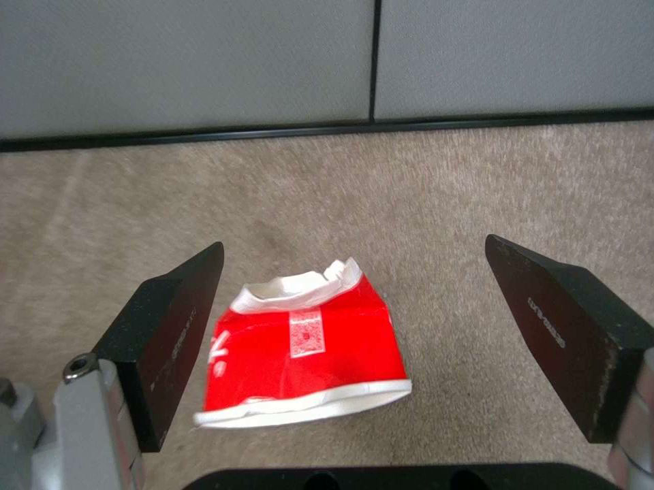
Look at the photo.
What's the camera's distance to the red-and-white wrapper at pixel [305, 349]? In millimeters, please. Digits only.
273
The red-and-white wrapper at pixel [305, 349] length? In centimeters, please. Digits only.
16
